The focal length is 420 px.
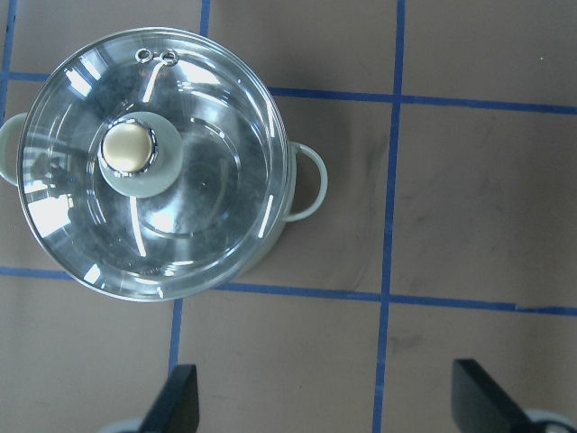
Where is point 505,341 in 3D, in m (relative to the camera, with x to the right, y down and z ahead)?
(0.247, 0.149, 0.486)

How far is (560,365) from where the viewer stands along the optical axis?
0.483m

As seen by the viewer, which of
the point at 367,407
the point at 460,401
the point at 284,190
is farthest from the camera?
the point at 367,407

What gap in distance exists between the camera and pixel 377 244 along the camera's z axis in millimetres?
493

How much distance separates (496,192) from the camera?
1.620ft

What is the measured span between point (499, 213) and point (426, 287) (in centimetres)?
12.3

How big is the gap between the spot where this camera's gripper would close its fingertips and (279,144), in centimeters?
24.1

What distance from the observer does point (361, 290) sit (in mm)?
491

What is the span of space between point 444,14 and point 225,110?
0.965ft

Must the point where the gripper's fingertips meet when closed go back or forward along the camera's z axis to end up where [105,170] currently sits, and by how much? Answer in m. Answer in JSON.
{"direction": "forward", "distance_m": 0.162}

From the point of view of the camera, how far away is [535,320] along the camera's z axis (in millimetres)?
486

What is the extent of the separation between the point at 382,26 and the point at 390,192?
0.664 ft

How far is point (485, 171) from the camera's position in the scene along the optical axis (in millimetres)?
495

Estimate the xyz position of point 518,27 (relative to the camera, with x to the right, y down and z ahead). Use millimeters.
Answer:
(272, -226, 502)

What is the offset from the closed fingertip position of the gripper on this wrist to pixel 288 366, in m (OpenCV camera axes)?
(-0.017, 0.119, 0.329)

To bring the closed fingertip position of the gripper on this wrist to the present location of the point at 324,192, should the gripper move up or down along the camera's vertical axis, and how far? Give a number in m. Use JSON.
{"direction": "up", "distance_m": 0.079}

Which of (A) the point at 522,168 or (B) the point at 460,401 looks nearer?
(B) the point at 460,401

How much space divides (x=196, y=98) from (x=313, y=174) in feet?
0.516

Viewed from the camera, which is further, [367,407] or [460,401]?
[367,407]

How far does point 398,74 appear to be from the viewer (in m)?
0.502

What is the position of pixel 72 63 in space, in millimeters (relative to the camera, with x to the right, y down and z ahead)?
(-198, -135, 372)

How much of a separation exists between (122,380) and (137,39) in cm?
37.7

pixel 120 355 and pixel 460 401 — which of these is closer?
pixel 460 401

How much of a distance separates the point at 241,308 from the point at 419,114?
0.314 metres

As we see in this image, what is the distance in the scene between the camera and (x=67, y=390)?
19.33 inches

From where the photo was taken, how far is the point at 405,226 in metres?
0.494

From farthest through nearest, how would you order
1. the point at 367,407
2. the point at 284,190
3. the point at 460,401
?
the point at 367,407, the point at 284,190, the point at 460,401
